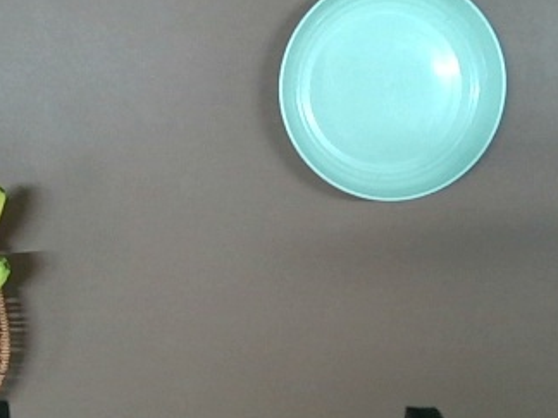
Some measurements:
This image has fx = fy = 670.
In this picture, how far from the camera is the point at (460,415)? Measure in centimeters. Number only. 66.2
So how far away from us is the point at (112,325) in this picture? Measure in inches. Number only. 24.9
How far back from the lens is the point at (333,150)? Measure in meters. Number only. 0.607
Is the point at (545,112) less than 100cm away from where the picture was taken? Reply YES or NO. YES
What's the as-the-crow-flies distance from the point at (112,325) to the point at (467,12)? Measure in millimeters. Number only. 432
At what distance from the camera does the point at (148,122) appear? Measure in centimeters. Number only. 60.4
